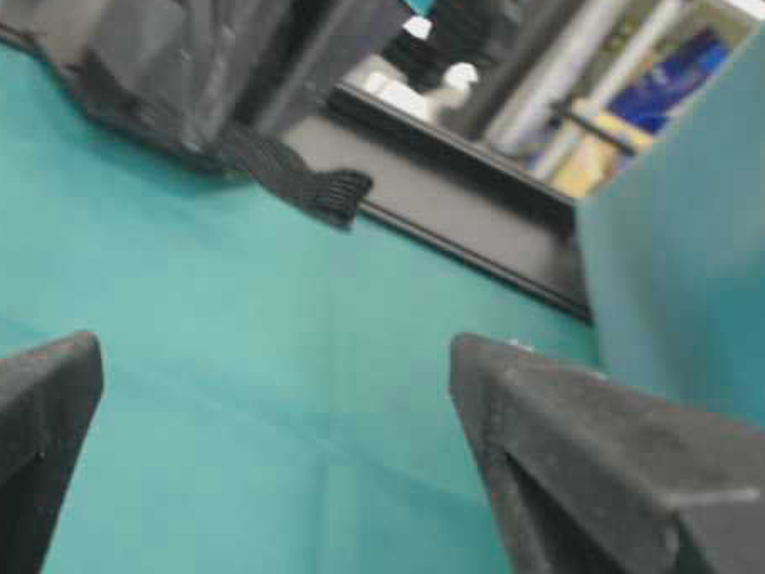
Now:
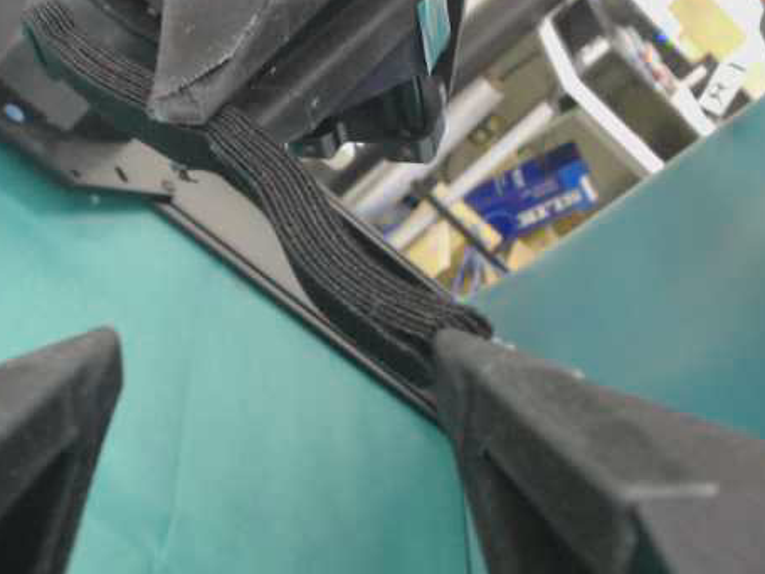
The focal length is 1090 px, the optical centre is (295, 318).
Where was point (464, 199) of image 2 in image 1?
[608, 108]
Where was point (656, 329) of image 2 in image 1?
[754, 186]
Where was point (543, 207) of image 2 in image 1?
[691, 99]
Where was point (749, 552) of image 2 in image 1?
on the gripper
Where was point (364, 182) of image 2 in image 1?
[504, 114]
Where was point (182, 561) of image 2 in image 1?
[351, 451]
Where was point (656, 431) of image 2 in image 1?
on the gripper
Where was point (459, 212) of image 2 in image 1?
[604, 123]
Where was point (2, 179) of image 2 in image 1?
[153, 176]
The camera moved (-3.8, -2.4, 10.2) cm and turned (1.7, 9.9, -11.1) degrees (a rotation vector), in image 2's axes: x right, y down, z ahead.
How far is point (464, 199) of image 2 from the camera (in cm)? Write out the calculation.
Match in image 1: (608, 108)
Lens distortion: small
With the camera's turn undone = (608, 108) rotated by (-1.7, -9.9, 11.1) degrees = (442, 192)
Disparity in x = 442 - 464 = -22 px
Pixels from centre = 442 - 295 = 147 px
Depth = (focal length * move right - pixels from centre * move ahead) / disparity = (1090 * (-3.8) - 147 * 10.2) / (-22) = (-4142 - 1499.4) / (-22) = -5641.4 / (-22) = 256.4 cm
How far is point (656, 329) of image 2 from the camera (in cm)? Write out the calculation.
Match in image 1: (754, 186)
Lens distortion: small
With the camera's turn undone = (754, 186) rotated by (-1.7, -9.9, 11.1) degrees = (558, 293)
Disparity in x = 558 - 656 = -98 px
Pixels from centre = 558 - 295 = 263 px
Depth = (focal length * move right - pixels from centre * move ahead) / disparity = (1090 * (-3.8) - 263 * 10.2) / (-98) = (-4142 - 2682.6) / (-98) = -6824.6 / (-98) = 69.6 cm
